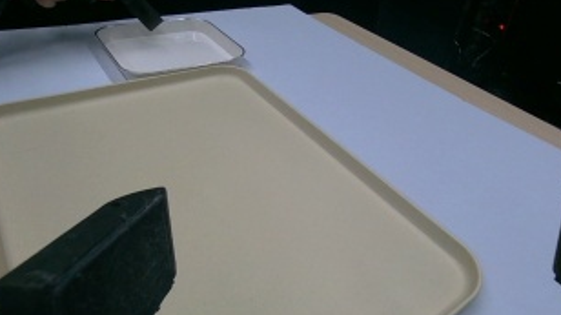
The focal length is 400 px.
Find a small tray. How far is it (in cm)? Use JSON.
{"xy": [186, 44], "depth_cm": 53.8}
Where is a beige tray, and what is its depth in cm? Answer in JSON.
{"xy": [325, 277], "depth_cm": 26.8}
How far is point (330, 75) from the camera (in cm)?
51.9
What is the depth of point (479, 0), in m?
1.70
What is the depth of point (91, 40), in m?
0.51
